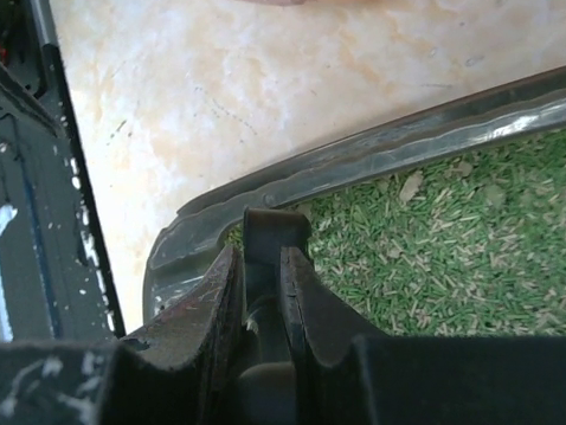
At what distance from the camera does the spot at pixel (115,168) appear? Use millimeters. 388 millimeters
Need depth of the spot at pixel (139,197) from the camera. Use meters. 0.375 meters
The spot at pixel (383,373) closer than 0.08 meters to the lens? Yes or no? Yes
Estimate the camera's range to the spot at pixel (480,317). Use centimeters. 22.4 centimeters
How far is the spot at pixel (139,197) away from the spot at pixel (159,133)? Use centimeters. 5.4 centimeters
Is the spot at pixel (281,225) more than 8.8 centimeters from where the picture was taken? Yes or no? Yes
